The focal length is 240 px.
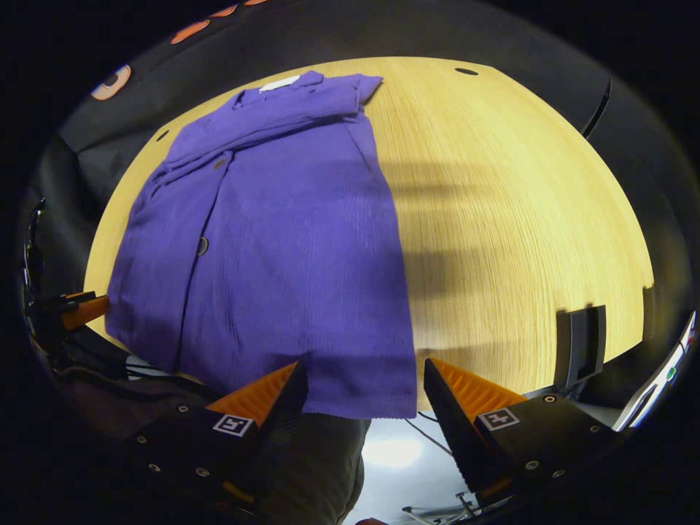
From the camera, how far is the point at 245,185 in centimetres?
20.6

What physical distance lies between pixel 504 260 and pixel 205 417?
0.705 ft

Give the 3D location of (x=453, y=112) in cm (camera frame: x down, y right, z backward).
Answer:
(-22.2, 13.1, -22.5)

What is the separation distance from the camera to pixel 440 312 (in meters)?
0.150

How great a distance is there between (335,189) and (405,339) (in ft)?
0.465

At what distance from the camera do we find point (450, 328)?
0.145 metres

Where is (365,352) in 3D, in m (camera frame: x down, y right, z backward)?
(0.067, 0.010, -0.144)

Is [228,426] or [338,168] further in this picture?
[338,168]

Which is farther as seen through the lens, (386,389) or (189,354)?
(189,354)

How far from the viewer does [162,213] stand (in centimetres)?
21.5

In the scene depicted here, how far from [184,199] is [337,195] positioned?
0.185 m

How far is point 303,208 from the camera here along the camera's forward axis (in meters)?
0.186

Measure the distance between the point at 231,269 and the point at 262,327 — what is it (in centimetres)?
6.1

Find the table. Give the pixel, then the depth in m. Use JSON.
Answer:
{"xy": [509, 219], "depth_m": 0.163}

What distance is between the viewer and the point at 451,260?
16.0 centimetres

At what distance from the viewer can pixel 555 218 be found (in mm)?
156

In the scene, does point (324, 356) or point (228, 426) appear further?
point (324, 356)

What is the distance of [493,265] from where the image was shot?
0.154 metres
